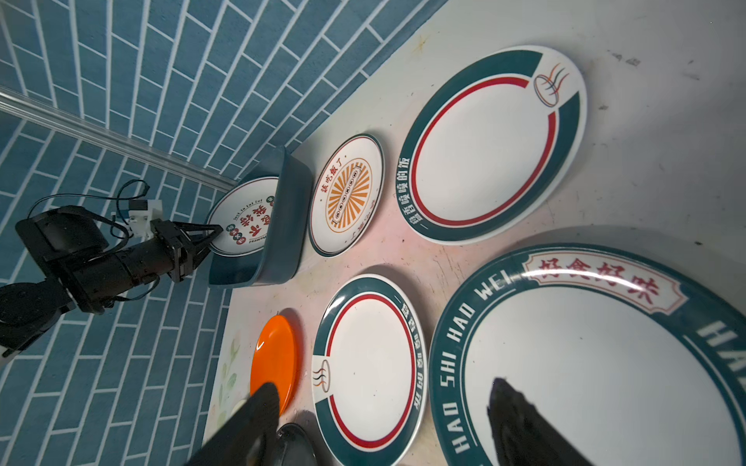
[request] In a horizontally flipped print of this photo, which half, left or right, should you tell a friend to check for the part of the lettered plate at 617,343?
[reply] left
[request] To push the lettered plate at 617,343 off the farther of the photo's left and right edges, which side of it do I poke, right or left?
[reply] right
